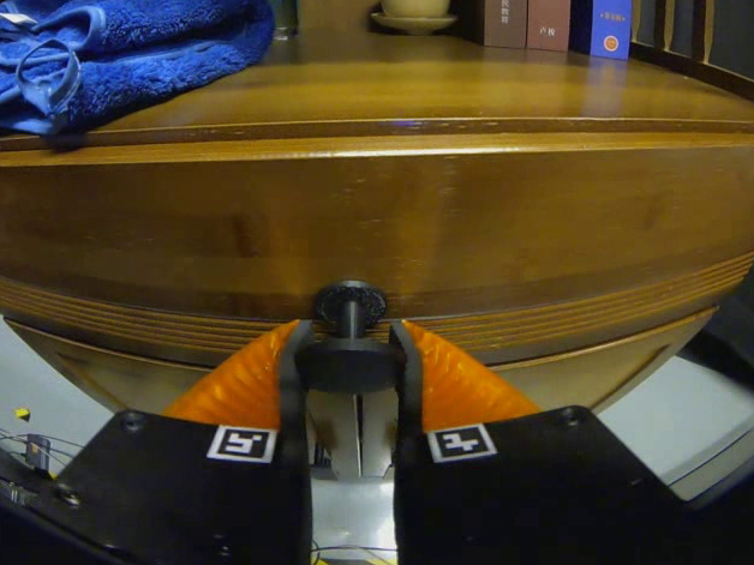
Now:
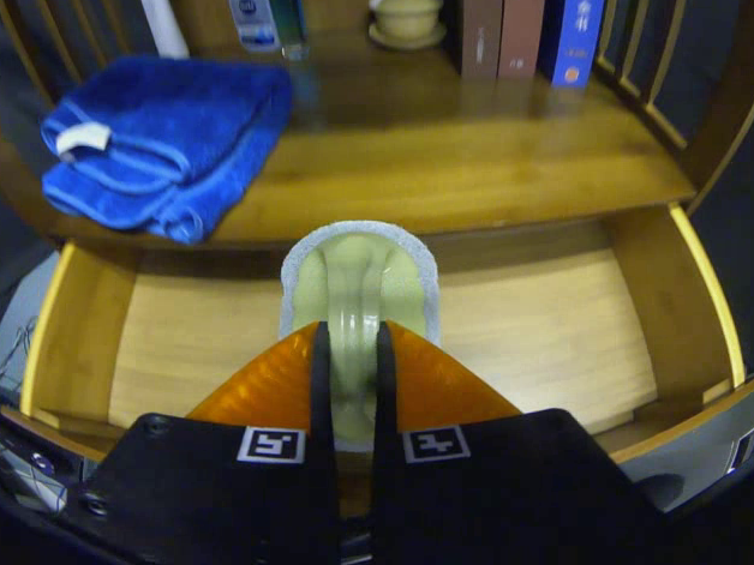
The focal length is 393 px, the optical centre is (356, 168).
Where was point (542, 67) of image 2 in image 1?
[576, 34]
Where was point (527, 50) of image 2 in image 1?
[558, 16]
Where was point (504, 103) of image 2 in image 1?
[537, 59]
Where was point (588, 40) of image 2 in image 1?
[624, 2]
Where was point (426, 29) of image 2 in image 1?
[438, 8]
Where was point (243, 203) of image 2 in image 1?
[171, 101]
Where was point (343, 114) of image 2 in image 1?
[337, 55]
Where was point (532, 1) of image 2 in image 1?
out of view
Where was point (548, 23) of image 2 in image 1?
out of view
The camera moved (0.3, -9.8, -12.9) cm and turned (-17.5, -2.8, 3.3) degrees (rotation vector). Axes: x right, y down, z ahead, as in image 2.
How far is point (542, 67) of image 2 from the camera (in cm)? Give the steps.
In image 1: (576, 34)
Lens distortion: too large to triangulate
Estimated depth ≈ 34.8 cm
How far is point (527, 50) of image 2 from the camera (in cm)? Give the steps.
In image 1: (558, 16)
Lens distortion: too large to triangulate
Estimated depth ≈ 33.0 cm
